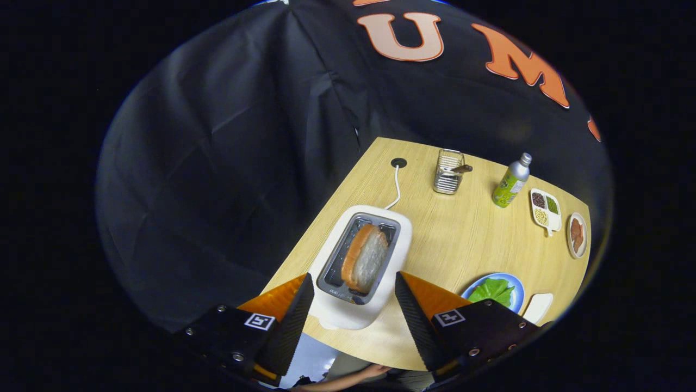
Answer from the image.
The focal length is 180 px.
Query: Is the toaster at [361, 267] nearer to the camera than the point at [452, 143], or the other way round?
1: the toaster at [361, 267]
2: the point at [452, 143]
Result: 1
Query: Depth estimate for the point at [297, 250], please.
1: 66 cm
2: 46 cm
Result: 2
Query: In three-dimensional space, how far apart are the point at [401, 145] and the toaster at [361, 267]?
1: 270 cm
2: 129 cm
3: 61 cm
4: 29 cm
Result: 3
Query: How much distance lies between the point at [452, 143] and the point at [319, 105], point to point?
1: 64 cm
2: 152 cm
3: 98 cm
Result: 1
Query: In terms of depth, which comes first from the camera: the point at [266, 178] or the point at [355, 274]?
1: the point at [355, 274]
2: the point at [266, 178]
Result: 1
